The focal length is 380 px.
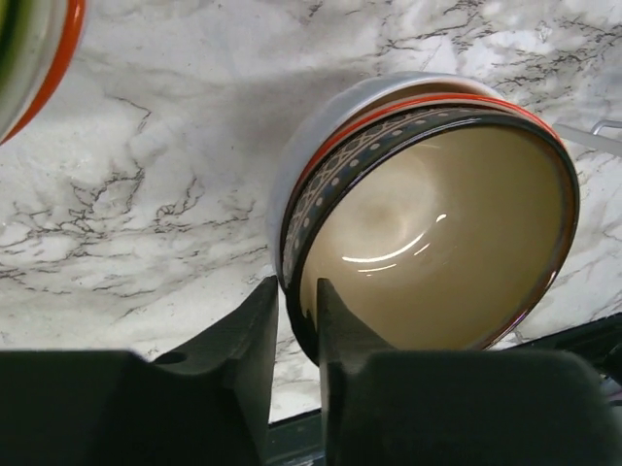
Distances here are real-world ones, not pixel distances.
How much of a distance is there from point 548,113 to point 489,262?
0.130m

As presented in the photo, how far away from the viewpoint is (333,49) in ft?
0.569

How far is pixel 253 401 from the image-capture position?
8.1 centimetres

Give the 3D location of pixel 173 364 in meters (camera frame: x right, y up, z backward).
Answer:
(-0.025, -0.022, -0.067)

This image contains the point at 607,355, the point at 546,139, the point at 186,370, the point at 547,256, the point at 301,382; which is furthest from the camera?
the point at 607,355

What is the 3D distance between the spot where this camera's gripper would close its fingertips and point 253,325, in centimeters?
5.5

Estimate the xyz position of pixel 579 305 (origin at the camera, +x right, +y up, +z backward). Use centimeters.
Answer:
(26.4, -6.7, -37.4)

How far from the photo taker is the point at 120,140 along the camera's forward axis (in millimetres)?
164

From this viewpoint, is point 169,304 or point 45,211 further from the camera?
point 169,304

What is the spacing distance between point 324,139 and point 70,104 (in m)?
0.106

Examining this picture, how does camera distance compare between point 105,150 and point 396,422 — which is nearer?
point 396,422

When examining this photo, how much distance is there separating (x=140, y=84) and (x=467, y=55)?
0.526 feet

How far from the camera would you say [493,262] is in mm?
167

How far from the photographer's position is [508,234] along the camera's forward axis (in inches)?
6.27

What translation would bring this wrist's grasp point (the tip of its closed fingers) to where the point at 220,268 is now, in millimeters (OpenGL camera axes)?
(-46, 2, -65)

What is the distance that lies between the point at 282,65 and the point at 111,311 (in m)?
0.156

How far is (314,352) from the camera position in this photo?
131 mm

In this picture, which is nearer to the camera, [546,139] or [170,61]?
[546,139]

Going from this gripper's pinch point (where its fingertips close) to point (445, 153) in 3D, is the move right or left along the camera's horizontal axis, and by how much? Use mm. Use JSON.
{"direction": "right", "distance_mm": 60}

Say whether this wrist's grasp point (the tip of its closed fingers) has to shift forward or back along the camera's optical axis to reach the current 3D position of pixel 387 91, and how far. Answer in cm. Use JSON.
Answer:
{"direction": "back", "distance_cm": 2.6}

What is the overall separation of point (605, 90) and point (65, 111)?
302mm

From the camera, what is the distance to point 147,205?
18.3 centimetres

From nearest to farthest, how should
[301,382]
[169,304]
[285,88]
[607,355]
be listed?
1. [285,88]
2. [169,304]
3. [301,382]
4. [607,355]

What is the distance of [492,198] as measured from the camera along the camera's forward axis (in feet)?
0.514

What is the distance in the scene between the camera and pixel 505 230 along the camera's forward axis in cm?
16.0

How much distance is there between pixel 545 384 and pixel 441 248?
0.504 feet

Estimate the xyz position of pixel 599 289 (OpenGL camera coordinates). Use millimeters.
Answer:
(280, -51, -370)
